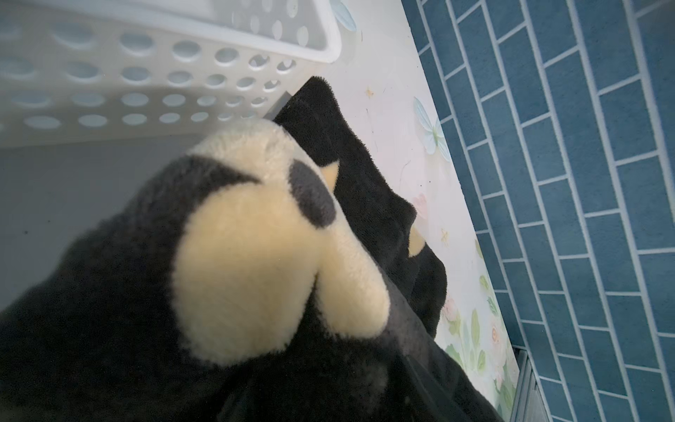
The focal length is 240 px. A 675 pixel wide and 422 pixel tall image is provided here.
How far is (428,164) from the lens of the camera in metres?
0.344

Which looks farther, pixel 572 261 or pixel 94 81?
pixel 572 261

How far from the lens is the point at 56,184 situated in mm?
105

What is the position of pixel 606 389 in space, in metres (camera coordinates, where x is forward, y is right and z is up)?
(0.436, 0.511, -0.297)

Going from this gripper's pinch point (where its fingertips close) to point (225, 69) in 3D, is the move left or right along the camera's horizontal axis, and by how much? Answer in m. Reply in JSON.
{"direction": "left", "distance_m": 0.046}

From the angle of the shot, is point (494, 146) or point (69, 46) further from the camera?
point (494, 146)

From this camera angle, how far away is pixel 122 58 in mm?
80

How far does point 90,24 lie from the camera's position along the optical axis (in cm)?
6.6

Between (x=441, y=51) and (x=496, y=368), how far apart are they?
511mm

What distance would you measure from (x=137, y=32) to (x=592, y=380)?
752mm

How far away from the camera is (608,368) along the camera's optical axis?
16.65 inches

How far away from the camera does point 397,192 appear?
280mm

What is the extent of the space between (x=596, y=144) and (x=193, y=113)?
1.614ft

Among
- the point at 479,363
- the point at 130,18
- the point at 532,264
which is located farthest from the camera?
the point at 532,264

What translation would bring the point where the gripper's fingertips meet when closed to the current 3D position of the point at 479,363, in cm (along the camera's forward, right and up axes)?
(25.3, 21.8, -15.0)

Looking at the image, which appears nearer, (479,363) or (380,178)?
(380,178)

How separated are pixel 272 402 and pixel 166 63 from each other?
11.8 cm

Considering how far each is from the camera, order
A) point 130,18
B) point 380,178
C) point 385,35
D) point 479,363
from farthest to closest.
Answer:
point 479,363 → point 385,35 → point 380,178 → point 130,18

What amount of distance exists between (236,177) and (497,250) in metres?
0.548

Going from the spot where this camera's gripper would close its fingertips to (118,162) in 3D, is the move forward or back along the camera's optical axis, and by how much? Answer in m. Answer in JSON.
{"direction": "forward", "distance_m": 0.023}

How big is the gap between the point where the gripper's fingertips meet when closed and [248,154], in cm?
7.7

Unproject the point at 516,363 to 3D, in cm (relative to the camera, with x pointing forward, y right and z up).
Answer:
(48.3, 37.9, -27.9)

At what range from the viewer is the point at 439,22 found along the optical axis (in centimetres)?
39.9

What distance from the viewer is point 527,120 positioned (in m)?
0.371

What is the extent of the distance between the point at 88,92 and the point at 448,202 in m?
0.390

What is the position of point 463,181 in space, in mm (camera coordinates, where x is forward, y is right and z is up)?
(466, 259, 67)

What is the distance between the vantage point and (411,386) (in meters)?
0.074
